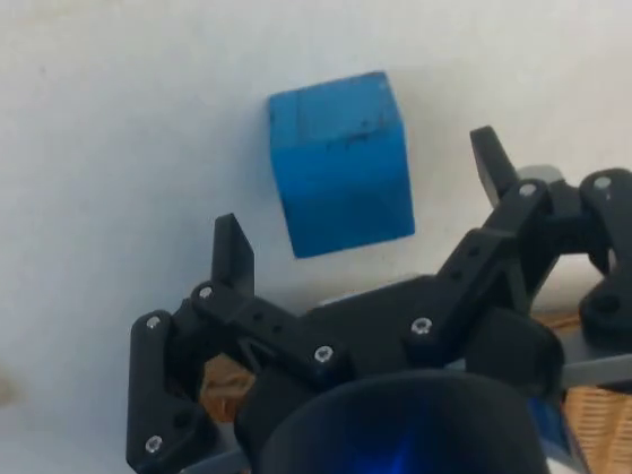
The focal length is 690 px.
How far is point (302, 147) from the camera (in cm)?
24.3
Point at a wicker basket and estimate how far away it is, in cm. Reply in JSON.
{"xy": [600, 413], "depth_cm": 38.7}
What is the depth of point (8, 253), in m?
0.332
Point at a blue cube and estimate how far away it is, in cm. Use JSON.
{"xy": [336, 130], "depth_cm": 24.6}
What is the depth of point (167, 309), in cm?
35.3
